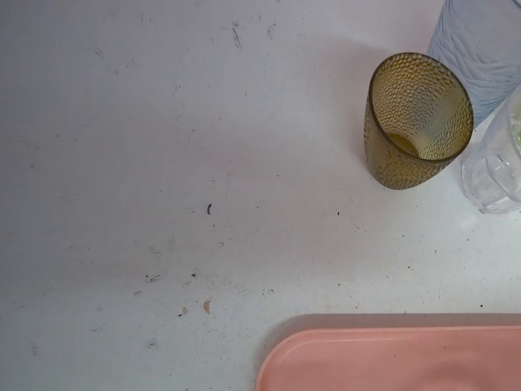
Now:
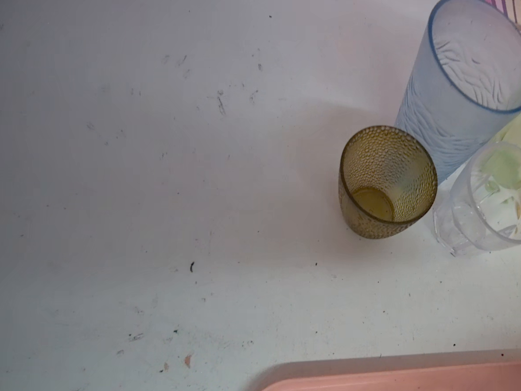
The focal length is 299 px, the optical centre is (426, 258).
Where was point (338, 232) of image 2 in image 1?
[361, 180]
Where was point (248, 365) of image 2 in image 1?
[269, 314]
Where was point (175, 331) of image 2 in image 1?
[193, 275]
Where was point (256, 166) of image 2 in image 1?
[274, 106]
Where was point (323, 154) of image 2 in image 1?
[345, 96]
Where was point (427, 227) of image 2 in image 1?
[455, 180]
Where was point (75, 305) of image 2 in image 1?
[89, 242]
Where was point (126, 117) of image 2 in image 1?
[137, 45]
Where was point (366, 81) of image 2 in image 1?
[391, 20]
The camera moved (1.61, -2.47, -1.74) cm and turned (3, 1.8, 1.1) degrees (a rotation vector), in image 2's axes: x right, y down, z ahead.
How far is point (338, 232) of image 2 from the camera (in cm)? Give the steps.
Same point in image 1: (361, 180)
Lens distortion: small, but non-square pixels can throw off triangulation
Depth ≈ 27.4 cm
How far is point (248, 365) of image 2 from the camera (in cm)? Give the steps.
Same point in image 1: (269, 314)
Lens distortion: small, but non-square pixels can throw off triangulation
Depth ≈ 22.7 cm
